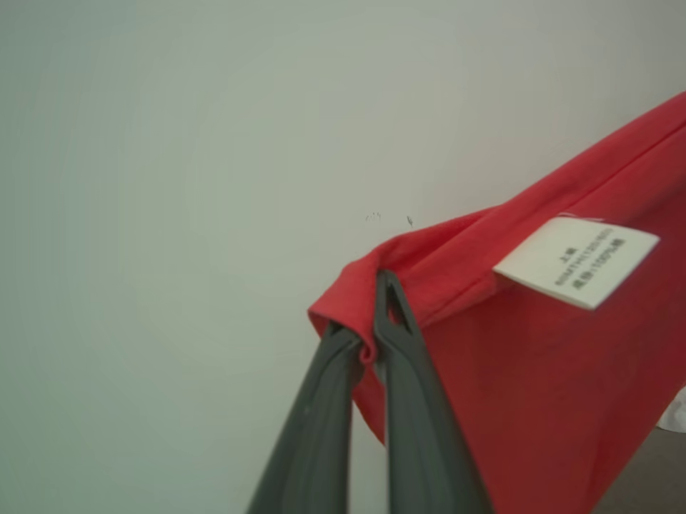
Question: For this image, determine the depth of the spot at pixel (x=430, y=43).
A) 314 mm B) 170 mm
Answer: A) 314 mm

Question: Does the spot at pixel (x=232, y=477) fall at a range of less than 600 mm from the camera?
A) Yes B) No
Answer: A) Yes

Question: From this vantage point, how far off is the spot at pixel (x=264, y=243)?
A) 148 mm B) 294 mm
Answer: B) 294 mm

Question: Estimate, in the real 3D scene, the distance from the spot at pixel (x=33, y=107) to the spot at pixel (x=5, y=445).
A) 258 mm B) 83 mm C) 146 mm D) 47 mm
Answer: A) 258 mm

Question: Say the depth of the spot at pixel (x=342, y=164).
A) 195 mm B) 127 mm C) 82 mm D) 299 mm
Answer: D) 299 mm

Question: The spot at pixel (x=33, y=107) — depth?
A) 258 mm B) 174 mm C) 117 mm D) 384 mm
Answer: A) 258 mm

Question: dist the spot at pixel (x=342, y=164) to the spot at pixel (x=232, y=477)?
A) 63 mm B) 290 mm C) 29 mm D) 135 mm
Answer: B) 290 mm

